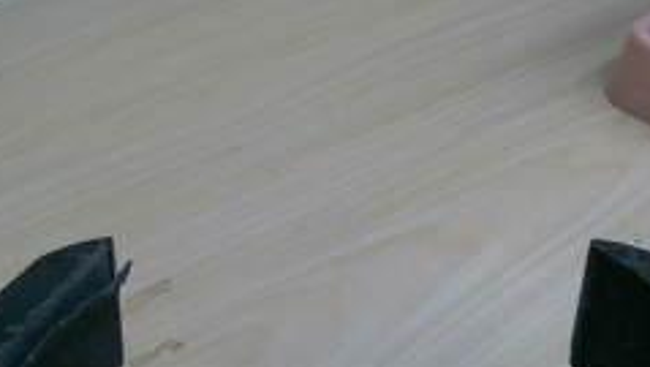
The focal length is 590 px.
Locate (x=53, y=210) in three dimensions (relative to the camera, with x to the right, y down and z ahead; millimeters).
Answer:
(-112, 11, 236)

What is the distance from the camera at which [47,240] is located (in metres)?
0.22

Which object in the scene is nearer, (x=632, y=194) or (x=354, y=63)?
(x=632, y=194)

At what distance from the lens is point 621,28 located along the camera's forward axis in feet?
1.09

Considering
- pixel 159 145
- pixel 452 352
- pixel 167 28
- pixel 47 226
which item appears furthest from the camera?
pixel 167 28

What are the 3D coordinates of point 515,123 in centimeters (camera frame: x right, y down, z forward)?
(8.5, -2.6, 27.2)

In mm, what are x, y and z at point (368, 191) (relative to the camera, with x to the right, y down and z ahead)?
(17, 4, 241)

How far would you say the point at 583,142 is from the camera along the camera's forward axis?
0.26 metres

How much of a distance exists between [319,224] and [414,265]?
1.59 inches

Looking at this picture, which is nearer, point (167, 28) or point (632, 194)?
point (632, 194)

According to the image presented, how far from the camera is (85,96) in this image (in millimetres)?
298

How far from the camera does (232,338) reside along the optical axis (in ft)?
0.62

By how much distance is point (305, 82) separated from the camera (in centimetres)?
30.2

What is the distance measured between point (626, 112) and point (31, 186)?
0.872 ft

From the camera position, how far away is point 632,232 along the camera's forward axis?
222 mm

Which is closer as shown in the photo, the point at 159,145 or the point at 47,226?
the point at 47,226

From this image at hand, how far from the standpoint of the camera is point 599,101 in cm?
28.3

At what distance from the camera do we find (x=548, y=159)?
0.831ft

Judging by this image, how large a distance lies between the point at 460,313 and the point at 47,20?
0.31 m

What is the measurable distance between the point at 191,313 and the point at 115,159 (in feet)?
0.32

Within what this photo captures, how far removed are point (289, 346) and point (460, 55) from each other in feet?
0.64

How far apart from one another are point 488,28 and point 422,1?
4.7 centimetres

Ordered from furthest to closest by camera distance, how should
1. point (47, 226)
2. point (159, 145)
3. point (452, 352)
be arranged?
1. point (159, 145)
2. point (47, 226)
3. point (452, 352)
